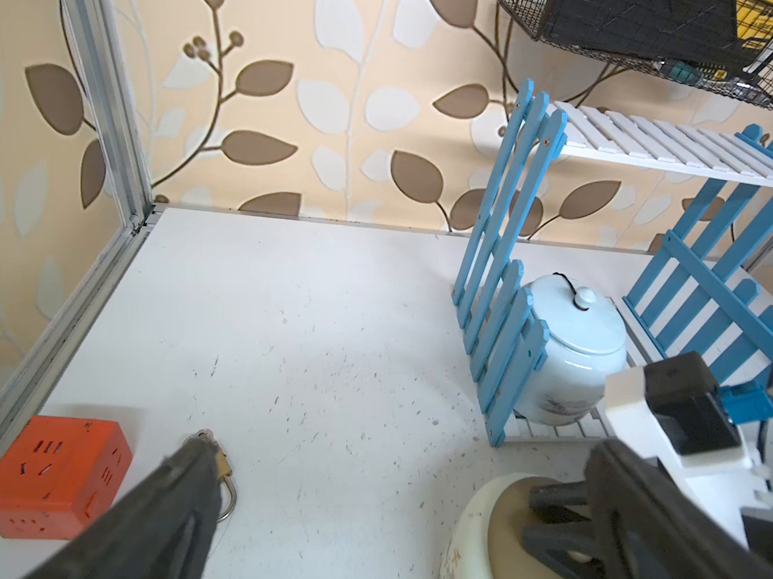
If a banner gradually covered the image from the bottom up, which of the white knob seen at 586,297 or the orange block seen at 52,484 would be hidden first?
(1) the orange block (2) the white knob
1
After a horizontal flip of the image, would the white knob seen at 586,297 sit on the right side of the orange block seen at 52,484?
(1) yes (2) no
2
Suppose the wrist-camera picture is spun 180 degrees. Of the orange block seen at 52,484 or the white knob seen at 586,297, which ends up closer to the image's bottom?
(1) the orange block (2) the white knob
2
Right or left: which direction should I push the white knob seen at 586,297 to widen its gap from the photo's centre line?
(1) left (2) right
2
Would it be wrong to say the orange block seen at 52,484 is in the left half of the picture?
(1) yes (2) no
2
